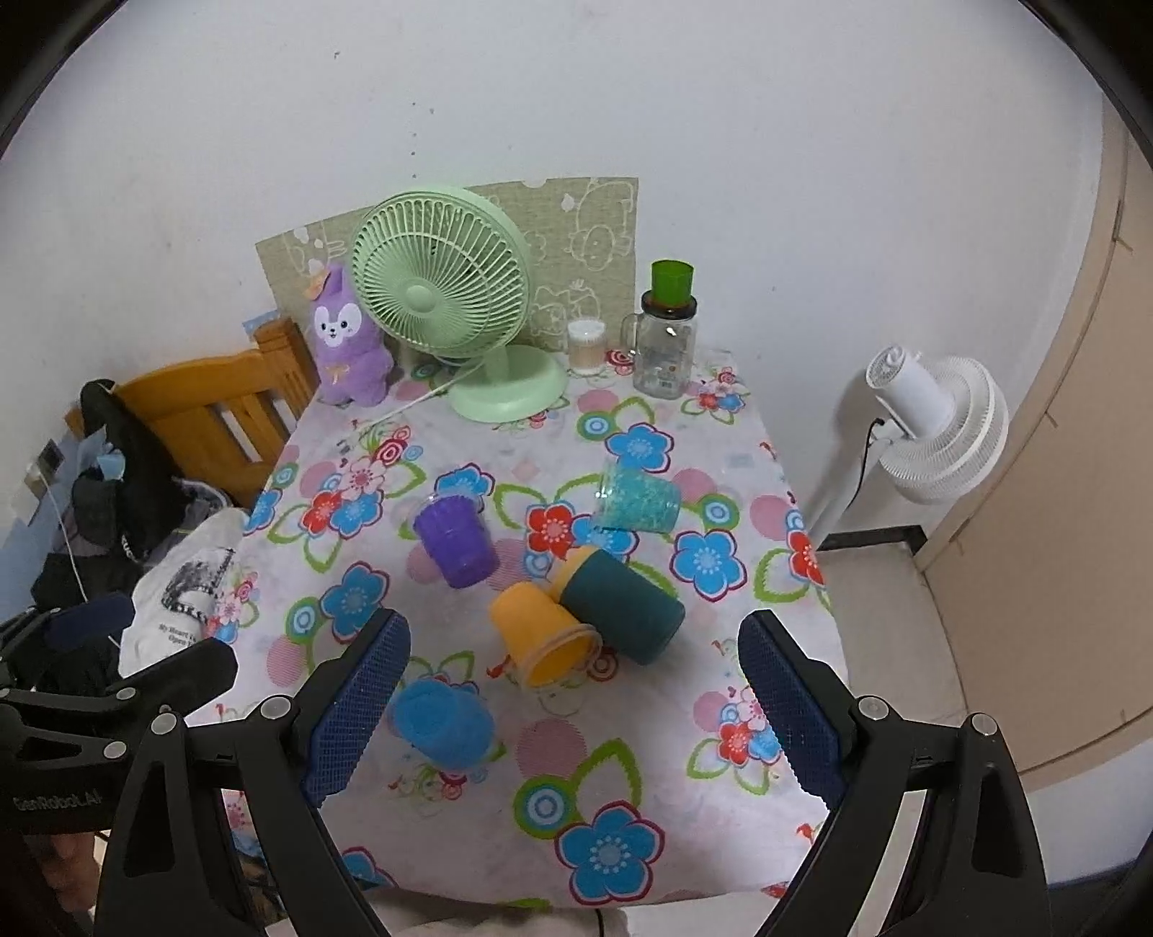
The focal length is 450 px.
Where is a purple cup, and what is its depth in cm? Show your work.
Location: (450, 528)
Edges: (433, 497), (483, 579)
Size in pixels = √((483 − 433)² + (579 − 497)²) = 96 px
Real size ≈ 9.3 cm
Distance from the camera = focal length × real size / size in pixels = 450 × 9.3 / 96 = 43.6 cm
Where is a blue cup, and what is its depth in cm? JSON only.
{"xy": [442, 720], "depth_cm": 27.7}
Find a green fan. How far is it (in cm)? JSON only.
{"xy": [442, 271], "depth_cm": 37.9}
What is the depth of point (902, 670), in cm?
99.0
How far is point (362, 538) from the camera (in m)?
0.480
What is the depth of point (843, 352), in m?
0.692
